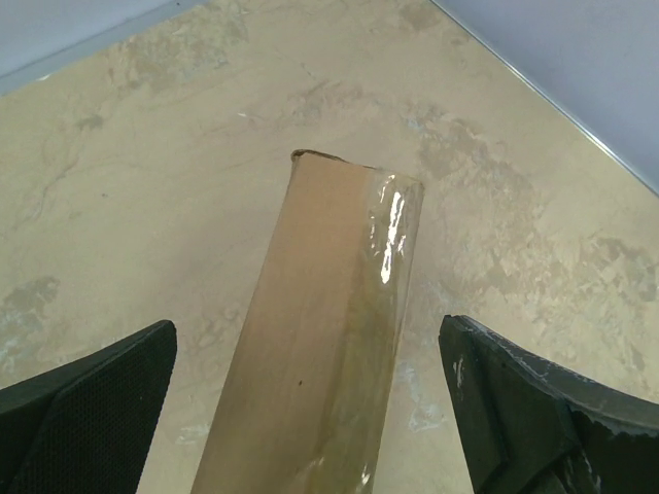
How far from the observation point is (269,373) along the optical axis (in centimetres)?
16.5

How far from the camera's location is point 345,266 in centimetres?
18.4

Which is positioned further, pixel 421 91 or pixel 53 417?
pixel 421 91

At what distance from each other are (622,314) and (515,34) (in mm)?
350

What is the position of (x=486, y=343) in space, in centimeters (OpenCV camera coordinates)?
(4.1, 2.5, 11.4)

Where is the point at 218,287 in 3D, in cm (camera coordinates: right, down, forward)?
(-9.0, 3.3, 36.1)

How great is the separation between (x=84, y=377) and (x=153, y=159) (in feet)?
1.120

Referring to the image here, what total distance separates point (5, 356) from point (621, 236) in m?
0.549

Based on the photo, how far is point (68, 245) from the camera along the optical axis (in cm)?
35.7

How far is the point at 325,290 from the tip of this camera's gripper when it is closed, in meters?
0.032

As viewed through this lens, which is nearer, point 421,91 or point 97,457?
point 97,457

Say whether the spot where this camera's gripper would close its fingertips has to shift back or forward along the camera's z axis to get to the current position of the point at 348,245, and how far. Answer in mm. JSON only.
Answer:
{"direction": "forward", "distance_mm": 40}

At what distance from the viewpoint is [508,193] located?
0.438 m

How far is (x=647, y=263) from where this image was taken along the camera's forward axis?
0.429 m

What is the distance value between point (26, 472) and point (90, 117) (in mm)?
405

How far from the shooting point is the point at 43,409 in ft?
0.251

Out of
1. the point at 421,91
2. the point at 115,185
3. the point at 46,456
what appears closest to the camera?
the point at 46,456

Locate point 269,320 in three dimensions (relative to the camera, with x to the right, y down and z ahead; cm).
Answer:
(-2.3, 2.9, 17.2)

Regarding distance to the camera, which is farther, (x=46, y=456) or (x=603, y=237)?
(x=603, y=237)

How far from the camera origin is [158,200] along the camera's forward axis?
383mm

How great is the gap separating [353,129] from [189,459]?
1.057 feet

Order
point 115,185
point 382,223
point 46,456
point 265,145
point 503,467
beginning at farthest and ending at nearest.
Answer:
1. point 265,145
2. point 115,185
3. point 382,223
4. point 503,467
5. point 46,456

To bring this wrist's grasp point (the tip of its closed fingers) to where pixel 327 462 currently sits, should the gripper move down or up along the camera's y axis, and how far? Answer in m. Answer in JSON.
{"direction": "down", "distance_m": 0.051}

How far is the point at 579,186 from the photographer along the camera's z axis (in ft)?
1.491

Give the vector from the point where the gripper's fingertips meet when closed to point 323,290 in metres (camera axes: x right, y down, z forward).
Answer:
(0.003, -0.008, 0.031)

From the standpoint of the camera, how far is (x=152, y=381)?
0.124 metres

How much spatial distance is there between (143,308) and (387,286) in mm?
237
